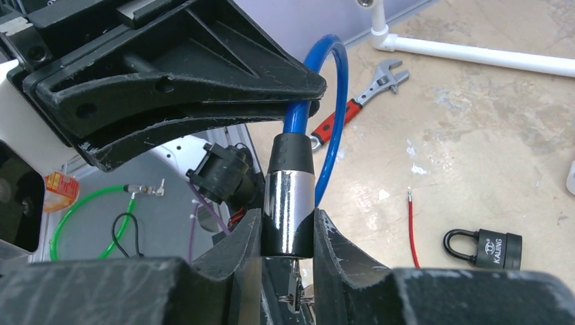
For my depth test, please say which of the surface at 472,25 and the surface at 533,206 is the farther object. Return JSON.
=> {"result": "surface at 472,25"}
What's the 3D distance the surface at 263,212 to the surface at 531,57, in cm? Return JSON.
=> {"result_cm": 56.2}
Camera-to-surface at 263,212 range, in cm? Return JSON.
=> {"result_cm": 13.8}
Could you estimate how far the surface at 62,236 is from the camera, in cm? Return JSON.
=> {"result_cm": 66.5}
How far into the scene is the surface at 11,142, counting from the camera, in cm? Return JSON.
=> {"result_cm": 12.4}
How far apart are the surface at 544,110 and the surface at 533,206 in real space, point to point, in cm? Return JSON.
=> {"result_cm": 16.5}
